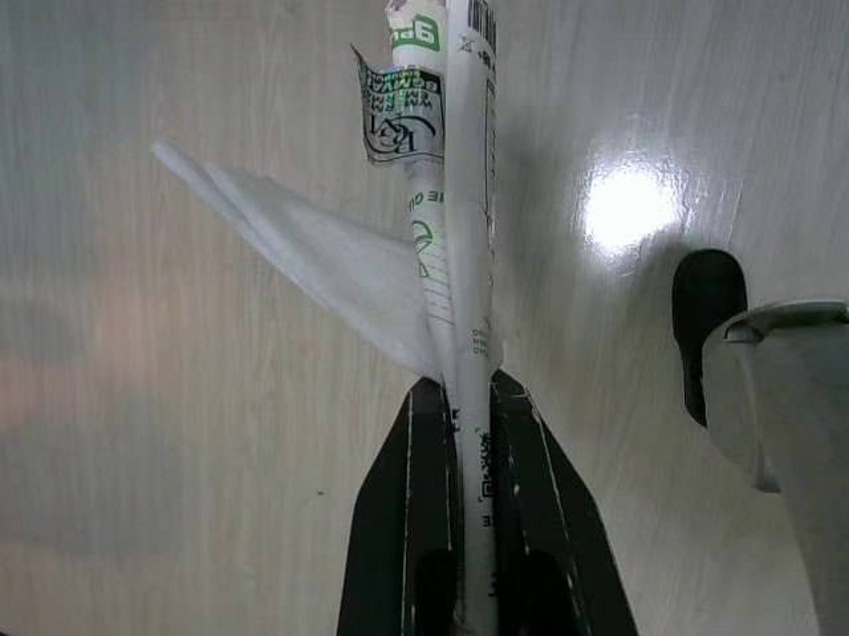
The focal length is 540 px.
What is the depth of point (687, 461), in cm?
58.7
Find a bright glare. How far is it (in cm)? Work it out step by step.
Pixel: (629, 199)
Edges: (585, 224), (669, 185)
Span in the image = √((669 − 585)² + (224 − 185)²) = 93 px
True span ≈ 9.2 cm
Distance from the camera = focal length × true span / span in the image = 540 × 9.2 / 93 = 53.4 cm
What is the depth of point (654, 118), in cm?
54.2
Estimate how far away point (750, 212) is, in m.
0.54
